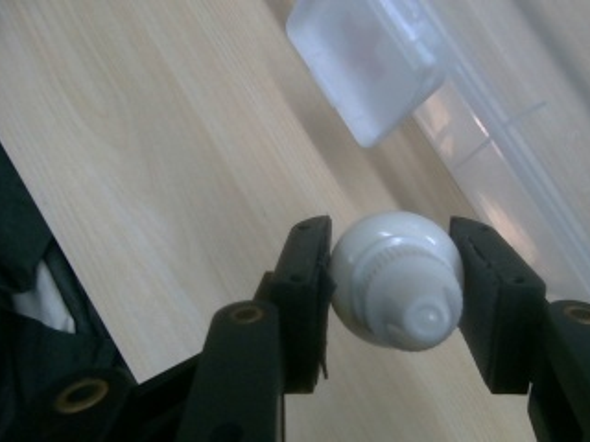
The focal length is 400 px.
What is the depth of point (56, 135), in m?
0.236
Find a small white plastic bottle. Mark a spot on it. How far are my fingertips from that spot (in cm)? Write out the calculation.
Where the fingertips would meet: at (382, 251), depth ~ 11.2 cm
Small white plastic bottle: at (397, 267), depth ~ 7.7 cm
Forward = object depth - fingertip depth = 7.7 - 11.2 = -3.5 cm
Right of the fingertips ~ 0.0 cm
Down from the fingertips ~ 0.1 cm
Distance = sqrt(forward**2 + right**2 + down**2) = sqrt((-3.5)**2 + 0.0**2 + 0.1**2) = 3.5 cm
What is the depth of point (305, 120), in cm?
22.9
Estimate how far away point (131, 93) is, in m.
0.235
